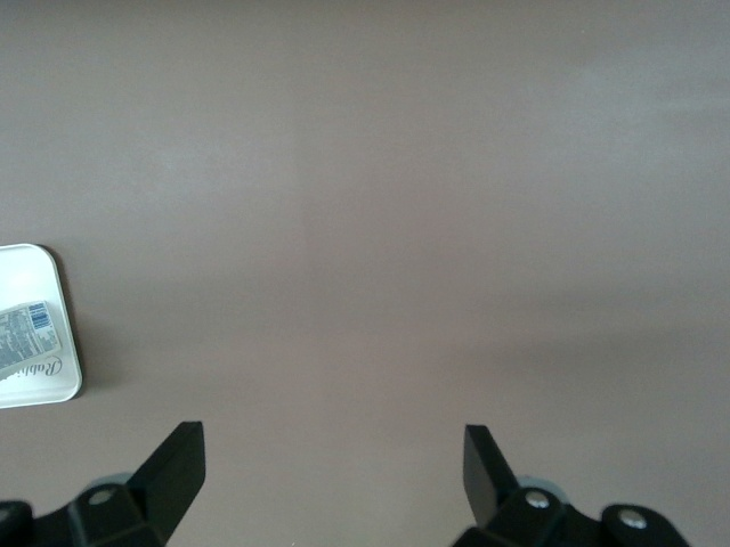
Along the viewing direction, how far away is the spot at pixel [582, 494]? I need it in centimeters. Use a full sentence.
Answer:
From the viewpoint of this photo, the spot at pixel [582, 494] is 61.6 cm away.
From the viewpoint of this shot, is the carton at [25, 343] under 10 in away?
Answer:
no
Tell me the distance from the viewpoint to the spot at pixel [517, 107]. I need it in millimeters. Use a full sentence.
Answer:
From where the picture was taken, the spot at pixel [517, 107] is about 540 mm away.
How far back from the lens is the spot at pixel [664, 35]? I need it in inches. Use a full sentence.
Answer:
The spot at pixel [664, 35] has a depth from the camera of 20.6 in.
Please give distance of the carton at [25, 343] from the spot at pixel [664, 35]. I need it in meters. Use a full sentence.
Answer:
In the real scene, the carton at [25, 343] and the spot at pixel [664, 35] are separated by 0.875 m, point to point.
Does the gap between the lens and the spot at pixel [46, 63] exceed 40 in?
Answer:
no
